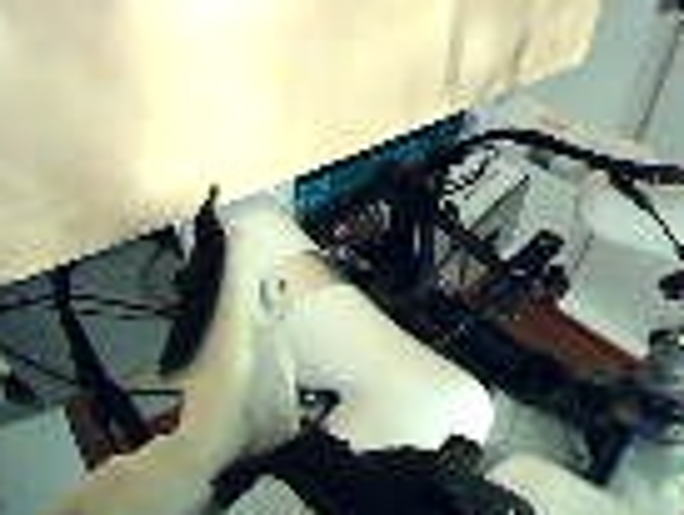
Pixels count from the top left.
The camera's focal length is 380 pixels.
- Compute the depth of the surface at (342, 302) in camera coordinates.
- 31 cm
- Please determine how far apart the surface at (611, 212) and the surface at (671, 52) are.
- 92 cm
- Estimate the distance from the camera to the surface at (671, 52).
- 76 cm
- Is the camera closer to the surface at (257, 102) than to the surface at (636, 47)? Reply YES or NO.
- YES
- Could you estimate how far the surface at (611, 212) is from the camera?
- 42 cm
- Give me the depth of the surface at (626, 82).
- 94 cm
- From where this photo was taken, how far away is the surface at (506, 277)?
- 40 cm
